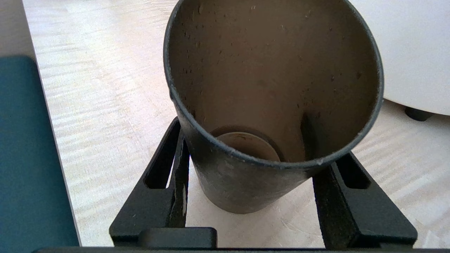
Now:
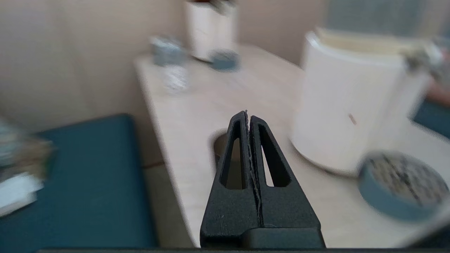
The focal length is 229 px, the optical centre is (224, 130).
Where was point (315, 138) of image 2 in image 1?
[425, 44]
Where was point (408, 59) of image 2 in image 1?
out of view
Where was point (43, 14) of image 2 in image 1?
out of view
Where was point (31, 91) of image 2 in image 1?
out of view
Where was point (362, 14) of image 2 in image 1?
out of view
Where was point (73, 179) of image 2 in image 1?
out of view
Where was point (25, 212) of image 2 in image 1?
out of view
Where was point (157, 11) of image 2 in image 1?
out of view
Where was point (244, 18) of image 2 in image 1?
out of view
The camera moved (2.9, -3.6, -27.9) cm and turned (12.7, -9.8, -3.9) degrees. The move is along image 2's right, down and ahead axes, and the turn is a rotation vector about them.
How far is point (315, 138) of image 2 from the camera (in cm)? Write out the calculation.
Same point in image 1: (425, 44)
Lens distortion: small
Corrected for the turn = (425, 44) rotated by (-12.7, 9.8, 3.9) degrees = (497, 104)
Disparity in x = 497 - 315 = 182 px
Pixels from centre = 497 - 224 = 273 px
Depth = (focal length * move right - pixels from centre * move ahead) / disparity = (229 * 2.9 - 273 * (-27.9)) / 182 = (664.1 - (-7616.7)) / 182 = 8280.8 / 182 = 45.5 cm
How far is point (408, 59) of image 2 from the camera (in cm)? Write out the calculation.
Same point in image 1: out of view, so can't triangulate
Depth by eye: about 33.7 cm
